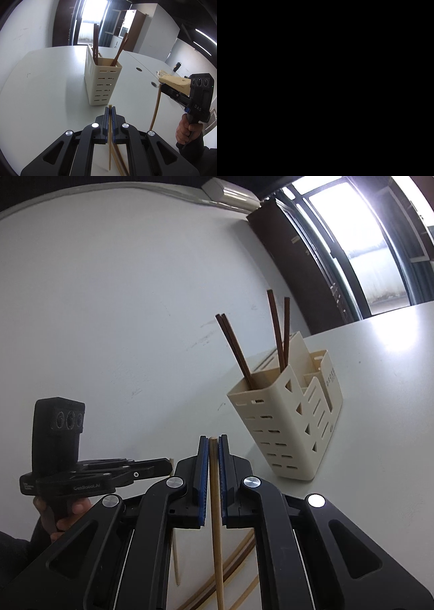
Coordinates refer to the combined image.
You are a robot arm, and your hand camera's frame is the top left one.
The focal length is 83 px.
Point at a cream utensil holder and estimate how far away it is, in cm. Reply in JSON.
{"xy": [101, 81], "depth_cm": 22.1}
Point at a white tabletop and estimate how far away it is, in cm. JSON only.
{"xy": [47, 81], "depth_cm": 29.5}
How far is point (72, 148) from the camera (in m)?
0.051
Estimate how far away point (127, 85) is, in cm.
42.1
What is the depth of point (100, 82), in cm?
22.3
